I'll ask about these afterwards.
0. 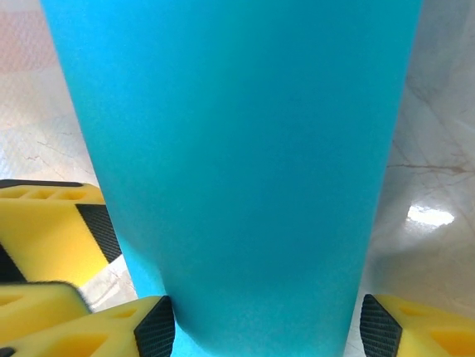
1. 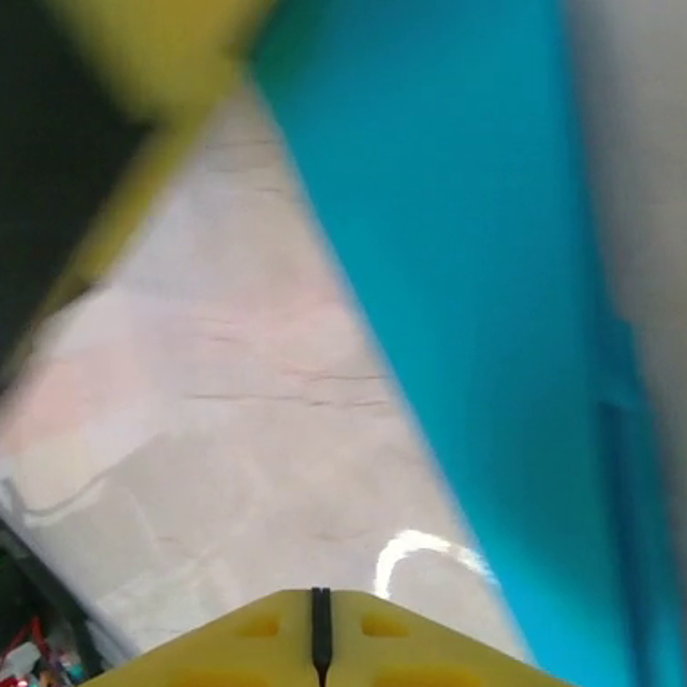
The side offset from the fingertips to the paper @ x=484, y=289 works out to 2.2 cm right.
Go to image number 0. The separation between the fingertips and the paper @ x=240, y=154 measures 5.4 cm.
